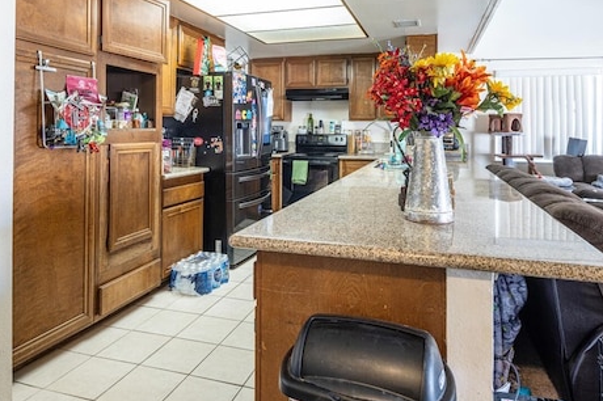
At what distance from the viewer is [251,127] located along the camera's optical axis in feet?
12.5

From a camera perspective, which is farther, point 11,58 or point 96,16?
point 96,16

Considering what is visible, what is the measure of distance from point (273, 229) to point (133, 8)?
7.32 ft

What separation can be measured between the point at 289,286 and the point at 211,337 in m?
1.48

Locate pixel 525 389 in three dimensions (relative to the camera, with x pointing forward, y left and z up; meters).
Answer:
(1.68, -0.90, -0.76)

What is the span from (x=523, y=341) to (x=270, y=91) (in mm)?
3119

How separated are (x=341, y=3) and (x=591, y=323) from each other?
278cm

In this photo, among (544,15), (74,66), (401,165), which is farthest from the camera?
(544,15)

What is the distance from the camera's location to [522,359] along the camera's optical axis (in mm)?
2061

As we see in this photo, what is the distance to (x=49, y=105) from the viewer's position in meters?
2.10

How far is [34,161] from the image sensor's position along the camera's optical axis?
2057 mm

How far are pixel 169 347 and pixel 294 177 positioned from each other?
10.1 ft

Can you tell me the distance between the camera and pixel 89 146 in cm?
230

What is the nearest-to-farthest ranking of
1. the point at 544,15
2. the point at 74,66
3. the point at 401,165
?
the point at 74,66
the point at 401,165
the point at 544,15

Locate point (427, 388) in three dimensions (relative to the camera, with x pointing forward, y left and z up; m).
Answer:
(0.82, -0.25, -0.37)

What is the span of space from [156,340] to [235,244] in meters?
1.60

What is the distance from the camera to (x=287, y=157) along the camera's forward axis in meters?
5.26

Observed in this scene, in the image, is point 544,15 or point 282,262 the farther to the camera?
point 544,15

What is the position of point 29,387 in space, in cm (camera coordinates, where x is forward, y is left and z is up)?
(198, 127, -87)

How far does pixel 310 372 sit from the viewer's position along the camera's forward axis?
90 centimetres

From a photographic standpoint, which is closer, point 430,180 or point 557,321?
point 430,180

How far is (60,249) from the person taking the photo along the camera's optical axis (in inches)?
88.2

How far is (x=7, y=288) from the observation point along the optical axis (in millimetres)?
1718
